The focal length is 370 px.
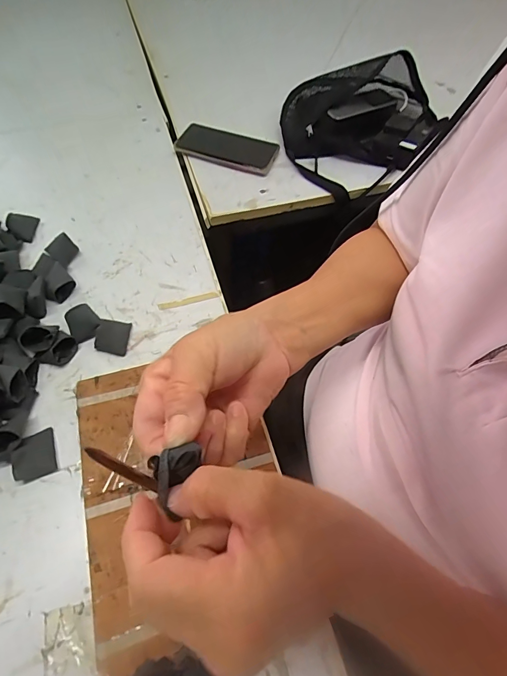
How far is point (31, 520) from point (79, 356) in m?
0.169

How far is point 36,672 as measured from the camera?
0.288 metres

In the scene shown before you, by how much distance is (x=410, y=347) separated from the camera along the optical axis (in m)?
0.263

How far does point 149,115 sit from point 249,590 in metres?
0.736

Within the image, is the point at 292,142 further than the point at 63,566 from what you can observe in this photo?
Yes

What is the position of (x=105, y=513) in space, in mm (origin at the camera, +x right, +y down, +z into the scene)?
(-134, 158, 336)

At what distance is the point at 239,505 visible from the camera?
6.05 inches

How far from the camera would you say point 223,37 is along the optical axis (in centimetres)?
100.0

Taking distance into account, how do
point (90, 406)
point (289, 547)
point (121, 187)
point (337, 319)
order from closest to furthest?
1. point (289, 547)
2. point (337, 319)
3. point (90, 406)
4. point (121, 187)

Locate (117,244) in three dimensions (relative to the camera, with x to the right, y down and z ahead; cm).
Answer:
(-18.8, -12.8, 51.2)

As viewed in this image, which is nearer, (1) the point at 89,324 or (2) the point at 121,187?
(1) the point at 89,324

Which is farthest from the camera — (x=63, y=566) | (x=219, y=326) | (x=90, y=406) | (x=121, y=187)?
(x=121, y=187)

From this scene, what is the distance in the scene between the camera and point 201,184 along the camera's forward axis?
559 mm

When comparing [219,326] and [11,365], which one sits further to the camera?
[11,365]

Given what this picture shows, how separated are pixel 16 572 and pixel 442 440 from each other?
36.3 centimetres

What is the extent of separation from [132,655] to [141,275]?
388 mm

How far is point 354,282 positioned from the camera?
0.972 feet

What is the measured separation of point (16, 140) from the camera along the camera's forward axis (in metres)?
0.586

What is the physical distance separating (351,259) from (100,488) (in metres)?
0.307

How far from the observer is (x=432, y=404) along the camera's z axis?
0.765 ft

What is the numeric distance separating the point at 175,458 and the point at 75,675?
253 mm

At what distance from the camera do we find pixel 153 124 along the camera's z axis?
652 millimetres

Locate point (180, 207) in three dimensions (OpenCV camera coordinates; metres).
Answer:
(-0.107, -0.193, 0.548)
